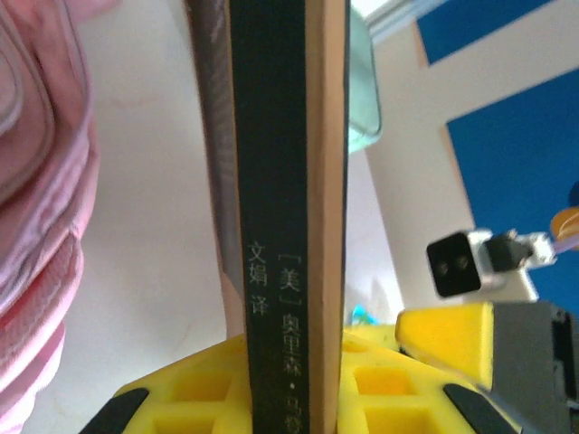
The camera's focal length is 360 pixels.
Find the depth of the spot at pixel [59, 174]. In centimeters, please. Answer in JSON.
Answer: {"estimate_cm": 20.8}
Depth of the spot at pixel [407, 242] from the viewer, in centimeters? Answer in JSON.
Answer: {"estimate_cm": 68.5}
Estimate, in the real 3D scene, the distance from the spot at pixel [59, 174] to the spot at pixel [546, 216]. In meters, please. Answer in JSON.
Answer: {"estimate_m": 0.630}
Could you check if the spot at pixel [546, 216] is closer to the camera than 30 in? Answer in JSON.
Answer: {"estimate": true}
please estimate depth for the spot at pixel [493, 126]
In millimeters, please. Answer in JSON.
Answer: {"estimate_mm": 589}
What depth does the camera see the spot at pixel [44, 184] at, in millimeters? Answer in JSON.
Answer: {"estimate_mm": 201}
